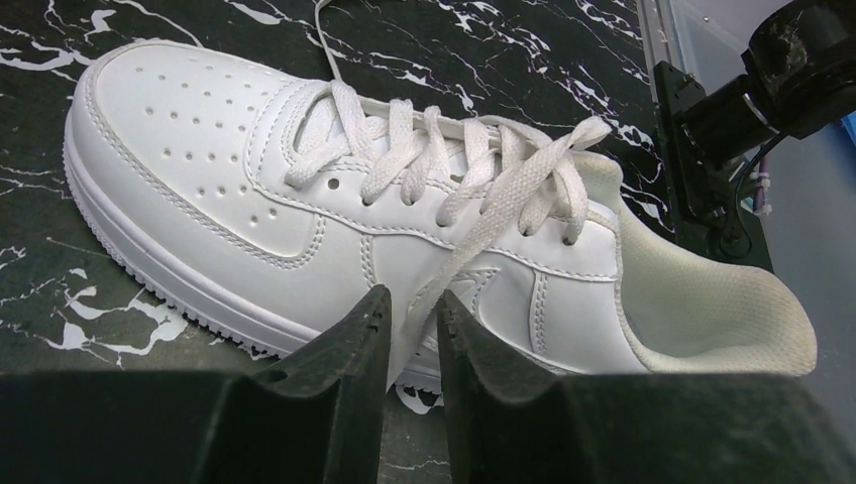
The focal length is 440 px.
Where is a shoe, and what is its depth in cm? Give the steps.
Position in the image: (278, 192)
Edge pixels: (65, 141), (813, 333)
Apparent size = sqrt((813 - 65)^2 + (333 - 141)^2) = 772 px
Physical size ≈ 27.8 cm
Depth = focal length * physical size / apparent size = 440 * 27.8 / 772 = 15.8 cm
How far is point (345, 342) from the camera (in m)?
0.097
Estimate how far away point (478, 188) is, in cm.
13.9
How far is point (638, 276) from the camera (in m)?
0.185
